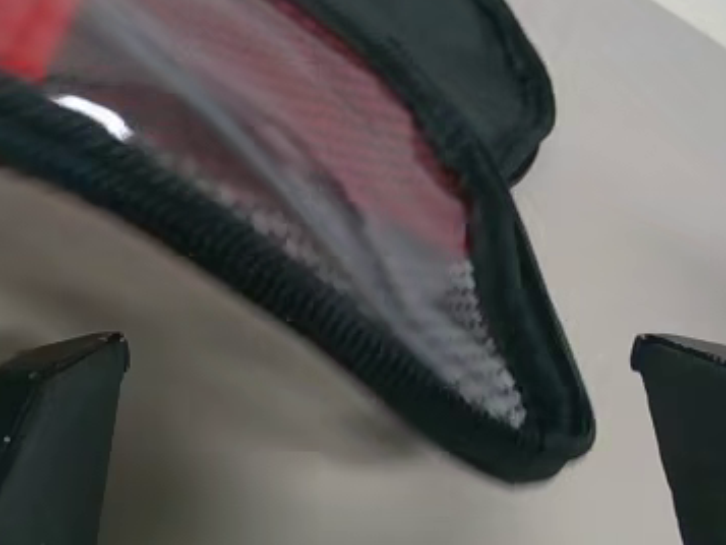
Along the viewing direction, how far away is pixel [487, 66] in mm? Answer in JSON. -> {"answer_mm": 286}
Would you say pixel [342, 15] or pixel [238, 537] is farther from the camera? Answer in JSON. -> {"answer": "pixel [342, 15]"}
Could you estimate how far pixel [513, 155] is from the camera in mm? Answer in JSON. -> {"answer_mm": 247}
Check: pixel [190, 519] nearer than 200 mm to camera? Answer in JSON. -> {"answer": true}
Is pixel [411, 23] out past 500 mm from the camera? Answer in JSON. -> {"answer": false}
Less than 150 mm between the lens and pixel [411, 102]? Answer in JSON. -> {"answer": false}
